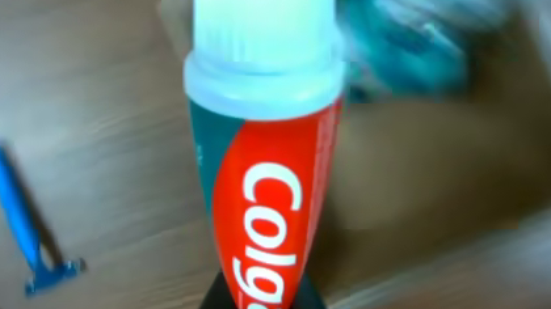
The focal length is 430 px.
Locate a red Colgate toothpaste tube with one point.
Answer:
[269, 194]

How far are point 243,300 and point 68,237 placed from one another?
28.7cm

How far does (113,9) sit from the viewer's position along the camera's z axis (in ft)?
1.013

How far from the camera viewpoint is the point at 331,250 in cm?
33.2

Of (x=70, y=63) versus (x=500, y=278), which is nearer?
(x=70, y=63)

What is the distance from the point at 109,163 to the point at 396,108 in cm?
22.1

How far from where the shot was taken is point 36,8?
0.305 meters

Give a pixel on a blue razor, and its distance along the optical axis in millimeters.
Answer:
[25, 220], 304 millimeters

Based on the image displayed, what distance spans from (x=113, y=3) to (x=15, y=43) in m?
0.079

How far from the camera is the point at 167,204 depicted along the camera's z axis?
32.1 cm

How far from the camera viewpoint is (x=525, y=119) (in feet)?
1.097

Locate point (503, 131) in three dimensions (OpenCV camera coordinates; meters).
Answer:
(0.177, -0.018, 0.334)

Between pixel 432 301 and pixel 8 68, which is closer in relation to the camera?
pixel 8 68

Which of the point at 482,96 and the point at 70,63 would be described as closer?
the point at 70,63

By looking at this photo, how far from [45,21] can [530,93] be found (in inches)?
14.78

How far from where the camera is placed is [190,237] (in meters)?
0.324

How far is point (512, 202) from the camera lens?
338 mm

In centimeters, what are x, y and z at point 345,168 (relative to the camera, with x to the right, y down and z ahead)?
(5.3, 1.0, 32.7)

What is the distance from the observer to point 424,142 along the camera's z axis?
330mm
